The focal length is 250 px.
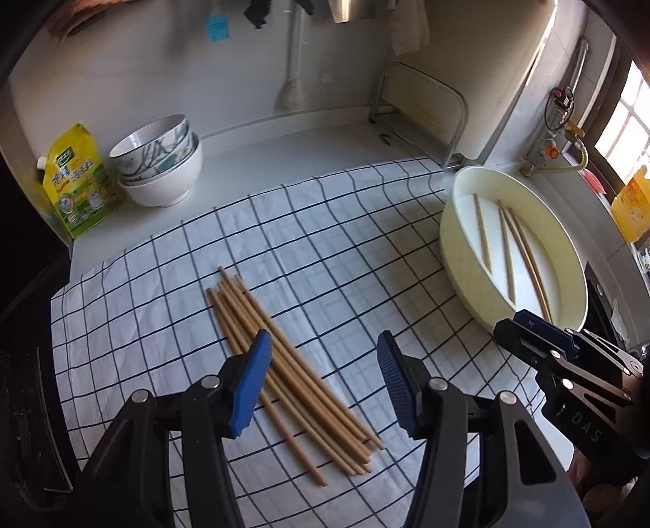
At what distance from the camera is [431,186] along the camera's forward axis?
15.14 inches

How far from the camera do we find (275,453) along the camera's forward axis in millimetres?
185

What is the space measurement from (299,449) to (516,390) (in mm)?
273

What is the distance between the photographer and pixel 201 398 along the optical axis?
6.5cm

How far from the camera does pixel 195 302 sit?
250 mm

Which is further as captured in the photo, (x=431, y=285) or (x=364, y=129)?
(x=364, y=129)

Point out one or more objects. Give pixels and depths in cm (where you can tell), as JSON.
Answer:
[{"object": "yellow pouch", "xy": [77, 187]}, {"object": "white round basin", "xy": [446, 226], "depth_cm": 27.9}, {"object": "metal rack", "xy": [464, 120], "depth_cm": 30.3}, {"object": "checked cloth", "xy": [326, 244], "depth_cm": 30.6}, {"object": "yellow bottle", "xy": [633, 203]}]

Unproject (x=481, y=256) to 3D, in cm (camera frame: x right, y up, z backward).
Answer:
(21.6, 2.3, -29.4)

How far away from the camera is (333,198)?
0.335 m

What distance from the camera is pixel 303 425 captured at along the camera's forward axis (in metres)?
0.198

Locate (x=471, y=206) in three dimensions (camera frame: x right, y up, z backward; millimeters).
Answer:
(236, 106, -342)

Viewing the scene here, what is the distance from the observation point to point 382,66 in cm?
37.9

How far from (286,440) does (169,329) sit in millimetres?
170

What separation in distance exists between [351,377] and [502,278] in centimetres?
24.3

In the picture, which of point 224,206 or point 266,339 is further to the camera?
point 224,206

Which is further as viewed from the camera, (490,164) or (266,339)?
(490,164)

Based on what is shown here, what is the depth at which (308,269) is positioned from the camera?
0.286 m

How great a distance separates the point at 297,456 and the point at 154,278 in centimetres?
25.6
